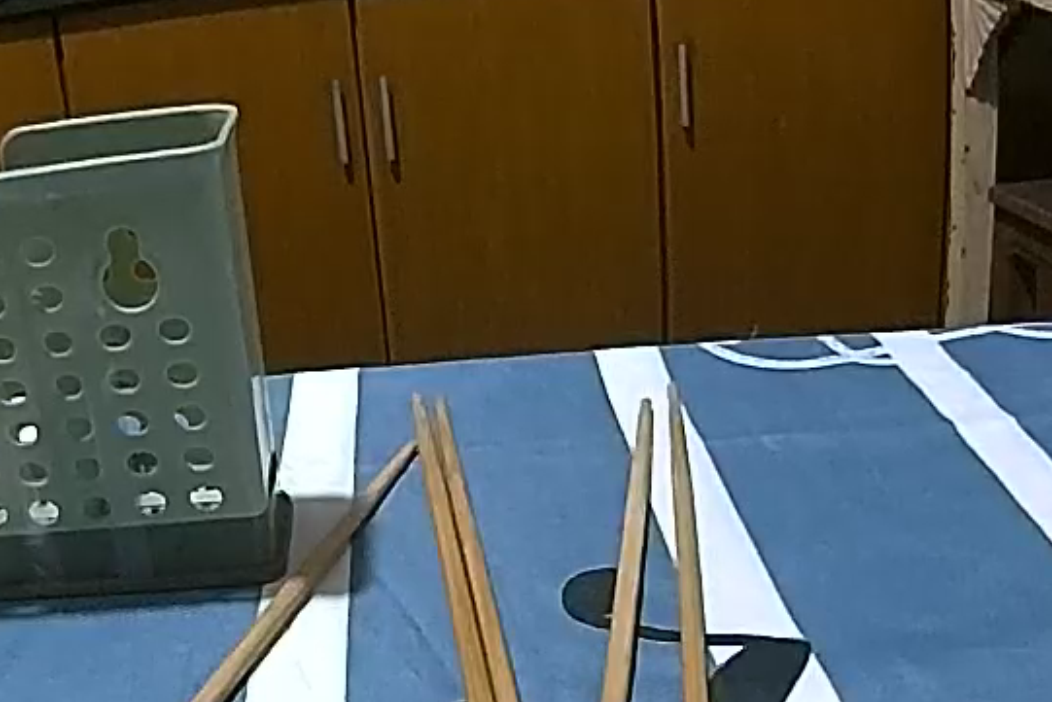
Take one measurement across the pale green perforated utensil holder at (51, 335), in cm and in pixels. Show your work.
Real size ≈ 15.9 cm
Edges: (13, 131), (75, 593)
Size in pixels = √((75 - 13)² + (593 - 131)²) = 466 px
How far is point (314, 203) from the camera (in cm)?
156.3
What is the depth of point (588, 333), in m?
1.65
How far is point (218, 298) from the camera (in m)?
0.35
